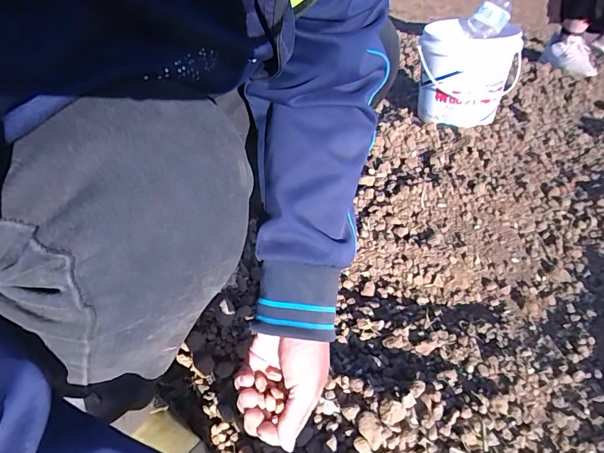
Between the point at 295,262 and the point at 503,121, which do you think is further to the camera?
the point at 503,121

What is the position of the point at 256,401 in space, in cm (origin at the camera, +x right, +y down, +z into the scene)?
(-3.8, 14.7, 33.4)

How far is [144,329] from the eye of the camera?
193 millimetres

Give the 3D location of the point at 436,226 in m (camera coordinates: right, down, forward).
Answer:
(0.220, 0.000, 0.653)

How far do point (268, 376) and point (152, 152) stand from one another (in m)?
0.26

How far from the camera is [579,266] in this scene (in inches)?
24.09

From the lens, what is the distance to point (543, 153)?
81.7 cm

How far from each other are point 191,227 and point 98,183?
0.131ft

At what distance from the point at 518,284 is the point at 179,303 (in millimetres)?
561

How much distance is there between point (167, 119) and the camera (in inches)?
6.53

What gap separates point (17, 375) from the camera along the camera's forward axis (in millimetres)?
182

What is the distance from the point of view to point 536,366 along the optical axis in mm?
484

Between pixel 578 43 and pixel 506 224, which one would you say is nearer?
pixel 506 224

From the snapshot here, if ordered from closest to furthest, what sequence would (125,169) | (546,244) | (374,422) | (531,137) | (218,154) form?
(125,169) → (218,154) → (374,422) → (546,244) → (531,137)

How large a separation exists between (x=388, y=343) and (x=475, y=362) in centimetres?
10.5

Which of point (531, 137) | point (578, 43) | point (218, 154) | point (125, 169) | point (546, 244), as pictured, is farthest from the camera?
point (578, 43)

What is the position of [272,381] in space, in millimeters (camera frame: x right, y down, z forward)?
(-26, 137, 350)

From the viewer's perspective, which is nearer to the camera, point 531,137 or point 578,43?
point 531,137

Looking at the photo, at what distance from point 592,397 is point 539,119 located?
2.283ft

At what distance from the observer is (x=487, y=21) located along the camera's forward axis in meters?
0.84

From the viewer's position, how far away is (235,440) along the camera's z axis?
16.89 inches

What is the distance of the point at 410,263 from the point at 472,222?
0.505 ft

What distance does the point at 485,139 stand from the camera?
33.36 inches
